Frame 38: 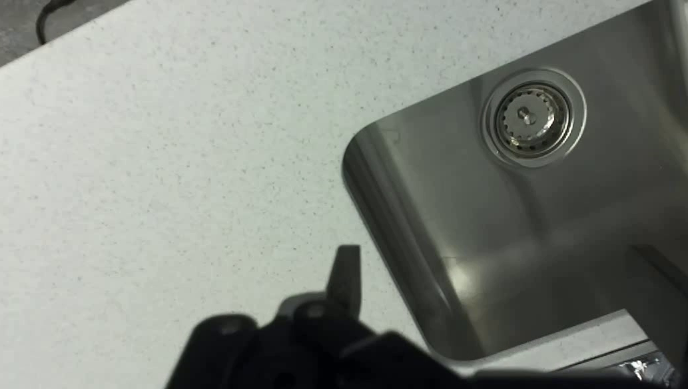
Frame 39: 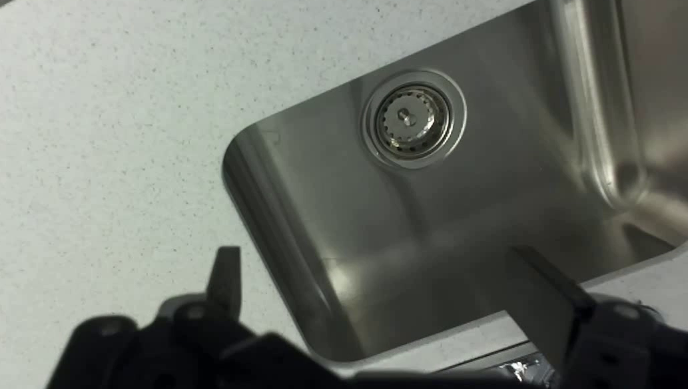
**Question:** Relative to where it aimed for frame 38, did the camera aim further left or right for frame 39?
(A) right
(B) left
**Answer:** (A) right

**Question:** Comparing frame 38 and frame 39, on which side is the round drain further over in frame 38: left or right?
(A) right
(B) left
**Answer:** (A) right

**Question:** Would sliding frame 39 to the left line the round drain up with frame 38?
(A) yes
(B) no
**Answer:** (B) no

